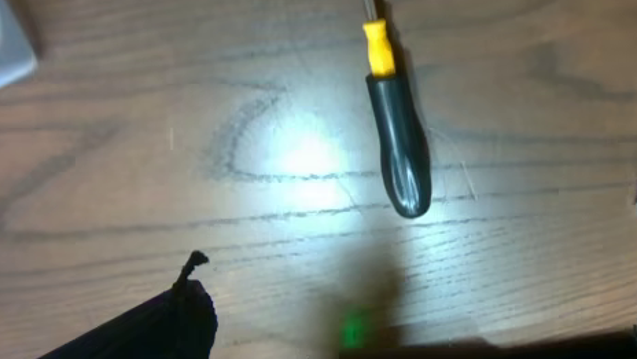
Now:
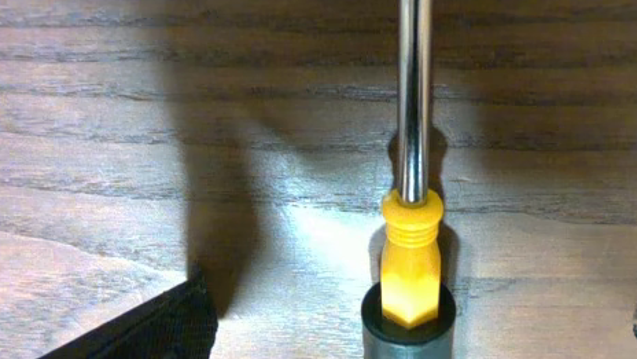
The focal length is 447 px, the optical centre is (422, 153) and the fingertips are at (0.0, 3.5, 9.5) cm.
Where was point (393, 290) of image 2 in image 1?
[373, 60]
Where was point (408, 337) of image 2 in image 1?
[383, 78]
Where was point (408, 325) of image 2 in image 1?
[383, 75]
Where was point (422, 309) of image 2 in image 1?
[386, 66]
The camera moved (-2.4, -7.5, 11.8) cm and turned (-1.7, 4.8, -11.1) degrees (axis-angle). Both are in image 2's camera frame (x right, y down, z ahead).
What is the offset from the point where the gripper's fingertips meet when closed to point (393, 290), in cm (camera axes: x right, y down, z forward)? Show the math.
Same point in image 1: (373, 60)
Lens distortion: small
Corrected for the turn = (373, 60) rotated by (1.7, -4.8, 11.1) degrees = (355, 34)
Parallax in y = 34 - 290 = -256 px
Pixels from centre = 34 - 153 = -119 px
Depth = (focal length * move down - pixels from centre * move ahead) / parallax = (447 * (-7.5) - (-119) * 11.8) / (-256) = (-3352.5 - (-1404.2)) / (-256) = -1948.3 / (-256) = 7.6 cm
Right of the camera = (x - centre x) * depth / focal length = (393 - 422) * 7.6 / 447 = -0.5 cm
Down from the camera = (y - centre y) * depth / focal length = (290 - 153) * 7.6 / 447 = 2.3 cm
From the fingertips = (right, down, depth) - fingertips = (-0.5, 2.3, 7.6) - (0.0, 3.5, 9.5) = (-0.5, -1.2, -1.9) cm
If I closed now, would that point be between the fingertips? no
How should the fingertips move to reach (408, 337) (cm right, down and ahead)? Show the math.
Same point in image 1: (383, 78)
Lens distortion: small
Corrected for the turn = (383, 78) rotated by (1.7, -4.8, 11.1) degrees = (362, 54)
Parallax in y = 54 - 337 = -283 px
Pixels from centre = 54 - 153 = -99 px
Depth = (focal length * move down - pixels from centre * move ahead) / parallax = (447 * (-7.5) - (-99) * 11.8) / (-283) = (-3352.5 - (-1168.2)) / (-283) = -2184.3 / (-283) = 7.7 cm
Right of the camera = (x - centre x) * depth / focal length = (408 - 422) * 7.7 / 447 = -0.2 cm
Down from the camera = (y - centre y) * depth / focal length = (337 - 153) * 7.7 / 447 = 3.2 cm
From the fingertips = (right, down, depth) - fingertips = (-0.2, 3.2, 7.7) - (0.0, 3.5, 9.5) = (-0.2, -0.3, -1.8) cm
If I closed now, would that point be between the fingertips? maybe
